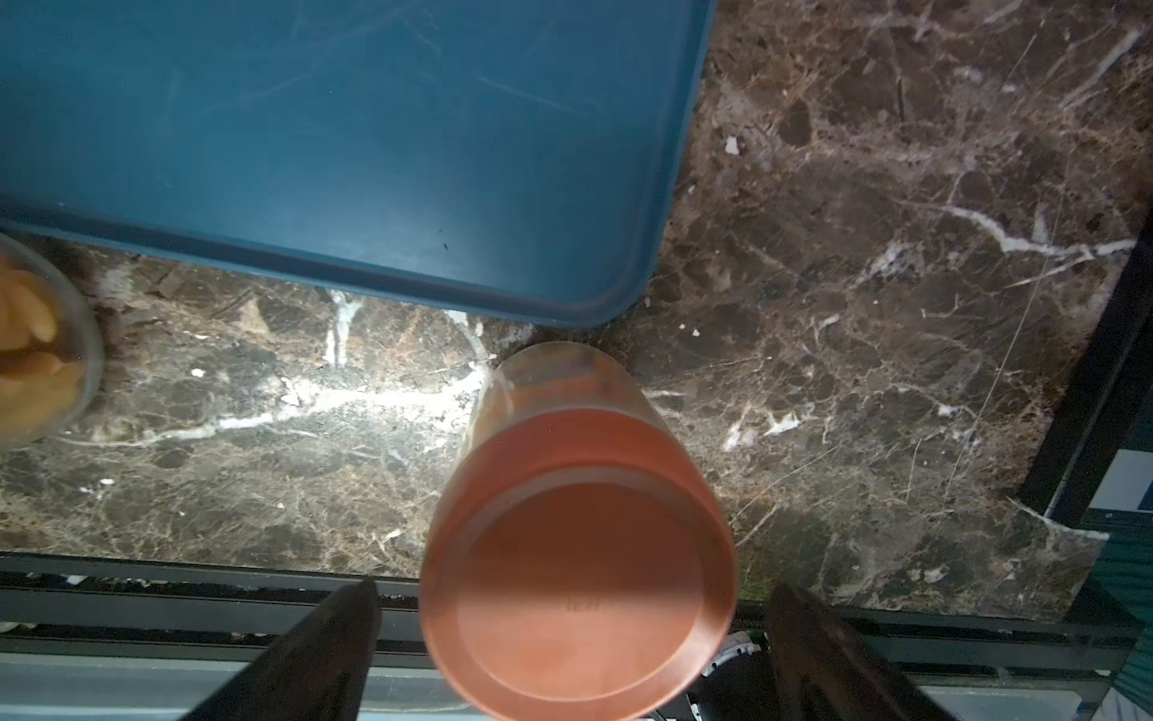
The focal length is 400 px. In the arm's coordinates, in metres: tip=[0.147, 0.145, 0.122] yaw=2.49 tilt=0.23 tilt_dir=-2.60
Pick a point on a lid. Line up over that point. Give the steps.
Lid: at (434, 151)
Where the gripper would land: (573, 599)
Gap right in the image ≈ -0.048 m
Gap up in the image ≈ 0.112 m
Image right, in the arm's axes = (cos(yaw), sin(yaw)) = (cos(2.49), sin(2.49)) = (-0.795, 0.606)
Image up, in the arm's axes = (-sin(yaw), cos(yaw)) = (-0.606, -0.795)
Move = gap right × image right + gap up × image up = -0.048 × (-0.795, 0.606) + 0.112 × (-0.606, -0.795) = (-0.030, -0.118) m
Goal = tip + move = (0.147, 0.145) + (-0.030, -0.118) = (0.117, 0.027) m
Distance to move = √((-0.030)² + (-0.118)²) = 0.122 m
Lined up before moving (within 0.02 m)? 0.122 ≥ 0.02, so no
